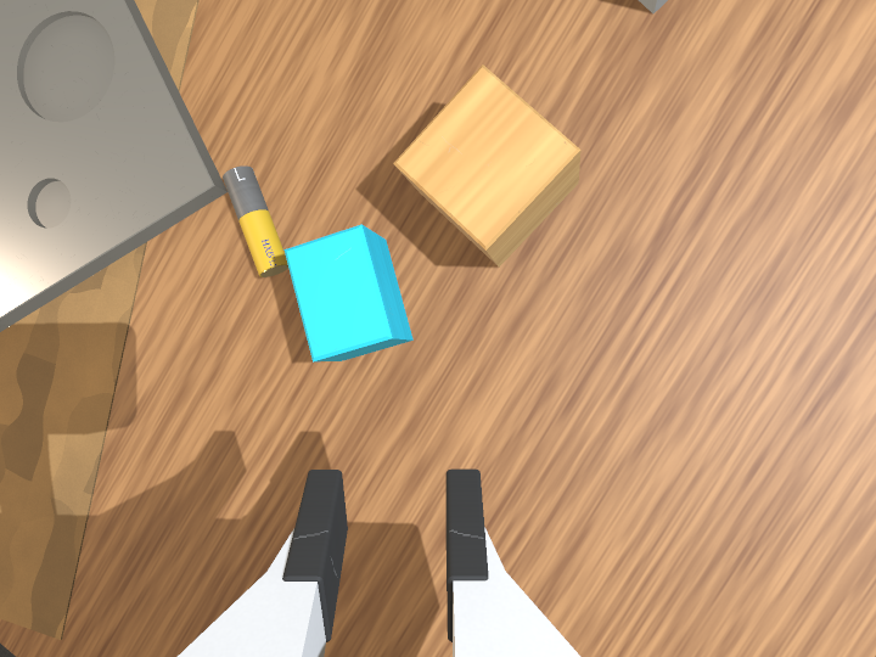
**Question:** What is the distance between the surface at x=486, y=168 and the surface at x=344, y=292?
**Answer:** about 3 inches

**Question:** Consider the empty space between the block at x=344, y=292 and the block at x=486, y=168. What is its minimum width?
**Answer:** about 1 inch

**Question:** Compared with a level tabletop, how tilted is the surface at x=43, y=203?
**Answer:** about 1°

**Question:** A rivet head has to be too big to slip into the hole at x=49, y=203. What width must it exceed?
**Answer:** about 1 inch

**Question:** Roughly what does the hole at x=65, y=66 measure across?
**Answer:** about 2 inches

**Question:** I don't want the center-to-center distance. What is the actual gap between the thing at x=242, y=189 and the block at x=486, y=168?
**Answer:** about 3 inches

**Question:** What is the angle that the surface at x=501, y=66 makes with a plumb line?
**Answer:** about 90°

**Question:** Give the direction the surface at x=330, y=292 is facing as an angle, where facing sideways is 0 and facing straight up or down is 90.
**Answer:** about 90°

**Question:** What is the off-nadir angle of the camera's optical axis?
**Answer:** about 11°

